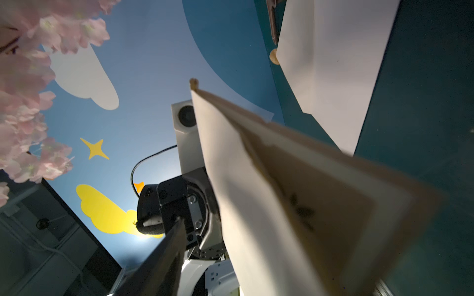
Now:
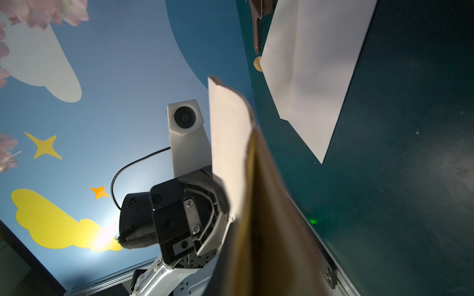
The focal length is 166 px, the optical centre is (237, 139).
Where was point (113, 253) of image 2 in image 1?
[155, 240]
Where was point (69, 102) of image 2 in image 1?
[109, 109]
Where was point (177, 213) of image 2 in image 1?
moved
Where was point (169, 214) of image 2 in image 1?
moved
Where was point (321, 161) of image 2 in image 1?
[350, 156]
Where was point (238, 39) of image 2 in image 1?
[256, 30]
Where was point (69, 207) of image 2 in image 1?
[117, 199]
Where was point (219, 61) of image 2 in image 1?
[238, 55]
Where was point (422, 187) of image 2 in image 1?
out of view
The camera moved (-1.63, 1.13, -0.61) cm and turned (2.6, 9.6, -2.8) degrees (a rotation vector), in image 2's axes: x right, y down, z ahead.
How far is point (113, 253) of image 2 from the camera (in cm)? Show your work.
Match in image 1: (155, 240)
Lens distortion: small, but non-square pixels can throw off triangulation
Depth ≈ 71.2 cm
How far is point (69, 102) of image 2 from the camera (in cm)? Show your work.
Match in image 1: (109, 109)
Lens distortion: small
Corrected for the turn = (109, 109) rotated by (-2.6, -9.6, 2.8) degrees = (61, 105)
Shift in x = 61 - 69 = -8 px, too small to triangulate
Depth ≈ 52.5 cm
